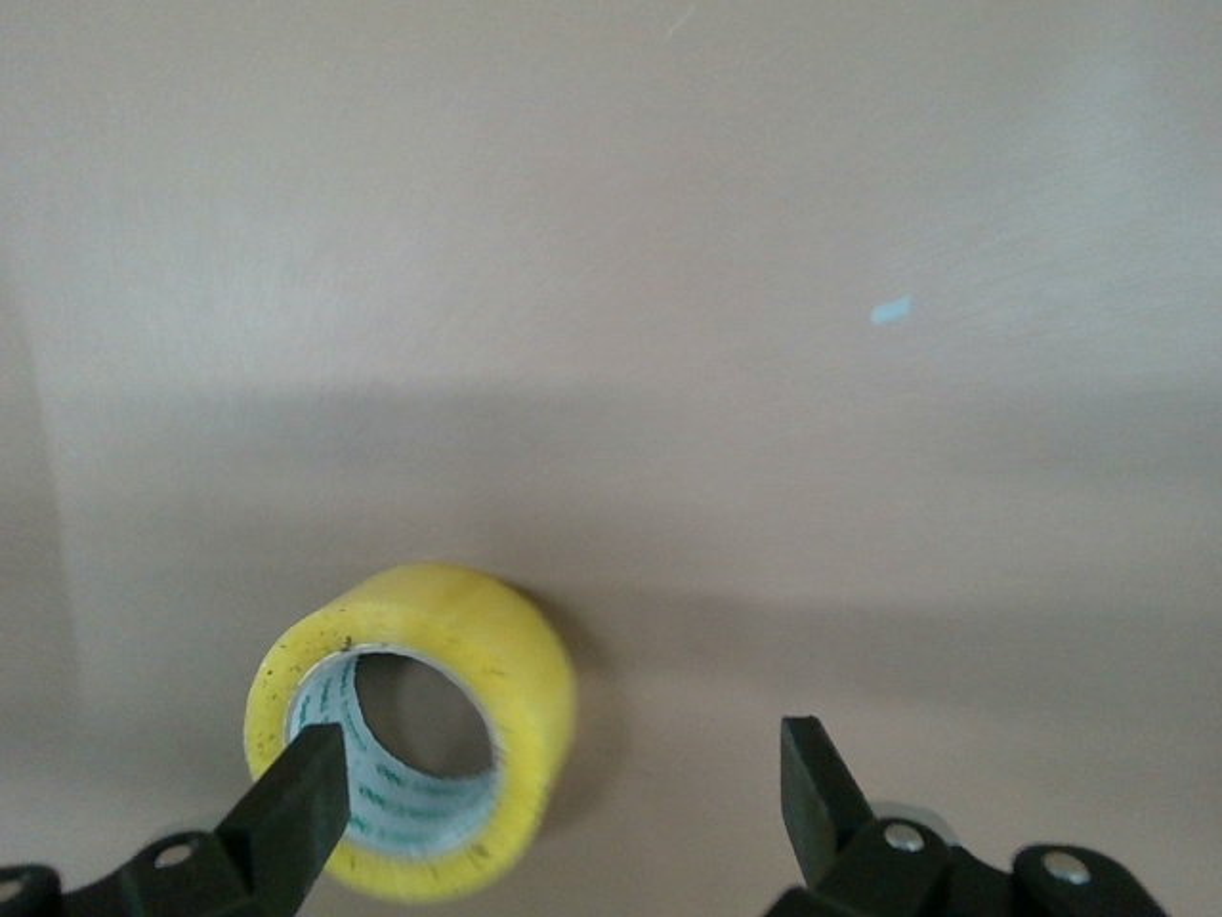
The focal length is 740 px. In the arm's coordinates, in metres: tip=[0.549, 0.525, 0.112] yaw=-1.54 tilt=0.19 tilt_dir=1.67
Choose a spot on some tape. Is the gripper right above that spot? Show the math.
Tape: pixel (426, 839)
Where the gripper would land: (639, 583)
Gap right in the image ≈ -0.072 m
Gap up in the image ≈ -0.086 m
Image right, in the arm's axes = (cos(yaw), sin(yaw)) = (cos(-1.54), sin(-1.54)) = (0.031, -1.000)
Image up, in the arm's axes = (-sin(yaw), cos(yaw)) = (1.000, 0.031)
Move = gap right × image right + gap up × image up = -0.072 × (0.031, -1.000) + (-0.086) × (1.000, 0.031) = (-0.088, 0.069) m
Target = tip + move = (0.549, 0.525) + (-0.088, 0.069) = (0.461, 0.594) m
Distance to move = √((-0.088)² + 0.069²) = 0.112 m
Lined up (within 0.02 m)? 0.112 ≥ 0.02, so no
